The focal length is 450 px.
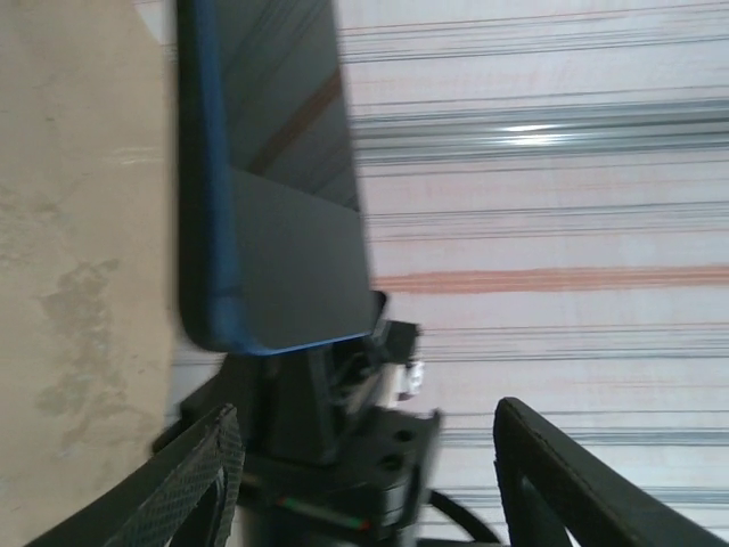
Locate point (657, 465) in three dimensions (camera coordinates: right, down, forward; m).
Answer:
(0.395, 0.258, 0.582)

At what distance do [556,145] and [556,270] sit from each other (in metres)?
0.22

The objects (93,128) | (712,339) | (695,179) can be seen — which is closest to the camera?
(93,128)

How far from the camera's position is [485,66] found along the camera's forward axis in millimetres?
631

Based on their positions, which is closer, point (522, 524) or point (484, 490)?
point (522, 524)

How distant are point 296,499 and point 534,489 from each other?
0.287 ft

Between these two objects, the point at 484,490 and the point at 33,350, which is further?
the point at 484,490

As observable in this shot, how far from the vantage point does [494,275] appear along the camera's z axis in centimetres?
68.5

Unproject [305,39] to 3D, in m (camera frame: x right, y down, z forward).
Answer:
(-0.017, -0.071, 0.136)

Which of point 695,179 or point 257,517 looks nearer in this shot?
point 257,517

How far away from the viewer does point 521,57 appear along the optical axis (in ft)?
2.01

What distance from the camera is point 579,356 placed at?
636mm

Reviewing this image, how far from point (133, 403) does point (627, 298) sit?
68.7 centimetres

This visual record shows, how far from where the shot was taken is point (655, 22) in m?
0.56

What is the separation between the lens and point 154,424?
557 mm

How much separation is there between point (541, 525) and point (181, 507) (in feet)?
0.21

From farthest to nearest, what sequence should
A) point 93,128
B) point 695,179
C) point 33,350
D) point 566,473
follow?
point 695,179, point 93,128, point 33,350, point 566,473

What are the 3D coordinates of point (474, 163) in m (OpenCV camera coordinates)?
(0.193, -0.181, 0.749)

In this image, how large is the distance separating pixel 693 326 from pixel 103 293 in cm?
77.5

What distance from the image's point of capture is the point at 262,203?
0.11 m

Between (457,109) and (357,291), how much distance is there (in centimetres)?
64.4

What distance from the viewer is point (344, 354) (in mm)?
173

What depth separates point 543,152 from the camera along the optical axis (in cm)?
74.5
